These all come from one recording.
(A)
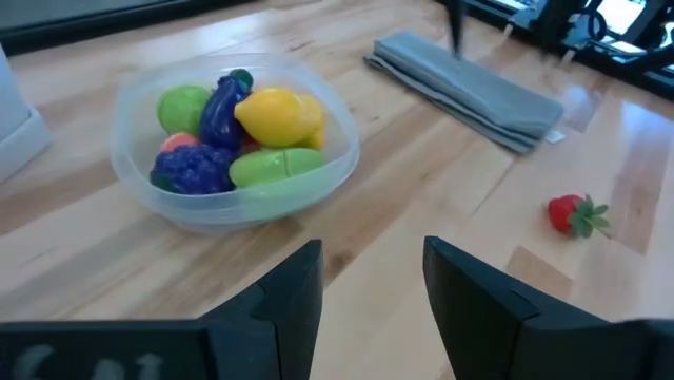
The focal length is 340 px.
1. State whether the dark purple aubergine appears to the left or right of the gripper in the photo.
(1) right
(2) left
2
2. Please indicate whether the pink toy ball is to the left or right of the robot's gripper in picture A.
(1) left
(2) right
1
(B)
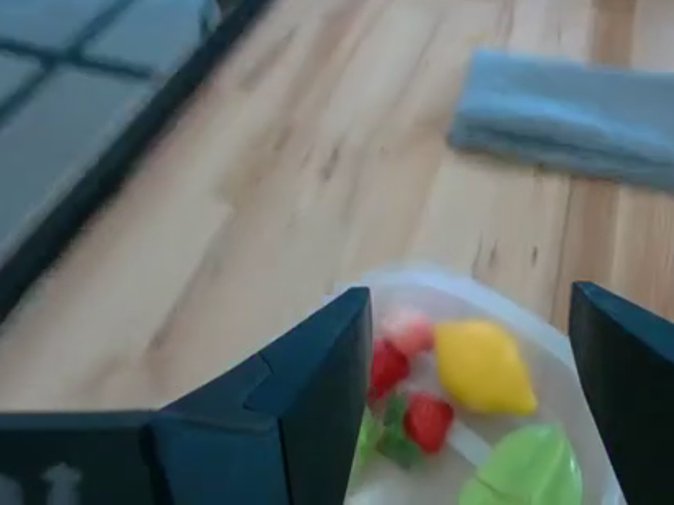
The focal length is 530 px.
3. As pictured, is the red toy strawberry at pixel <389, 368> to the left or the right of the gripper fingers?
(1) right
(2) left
2
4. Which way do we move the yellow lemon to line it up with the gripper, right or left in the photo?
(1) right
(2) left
2
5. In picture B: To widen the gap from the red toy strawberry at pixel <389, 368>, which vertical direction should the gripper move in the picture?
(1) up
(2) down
1
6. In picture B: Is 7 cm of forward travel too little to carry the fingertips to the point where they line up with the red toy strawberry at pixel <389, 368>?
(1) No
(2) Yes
2
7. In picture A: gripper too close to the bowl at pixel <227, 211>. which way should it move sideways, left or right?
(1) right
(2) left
1
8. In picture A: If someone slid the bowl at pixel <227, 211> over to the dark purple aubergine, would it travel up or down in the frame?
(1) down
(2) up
2
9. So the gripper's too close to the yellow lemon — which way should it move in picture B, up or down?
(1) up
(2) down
1
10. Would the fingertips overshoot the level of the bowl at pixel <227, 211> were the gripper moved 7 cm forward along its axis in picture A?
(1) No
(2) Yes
1
